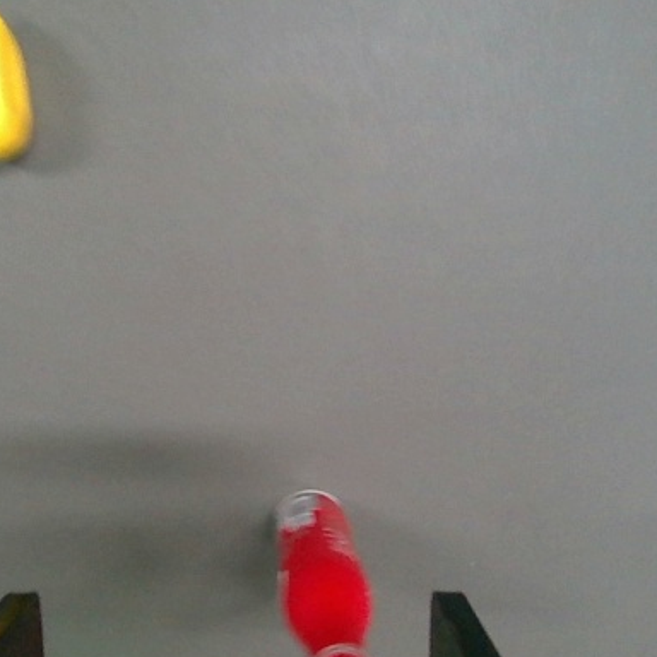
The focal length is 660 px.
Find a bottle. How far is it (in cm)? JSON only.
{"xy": [324, 587], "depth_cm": 34.4}
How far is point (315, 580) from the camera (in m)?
0.35
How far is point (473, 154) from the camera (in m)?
0.42
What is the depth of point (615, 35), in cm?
41.1
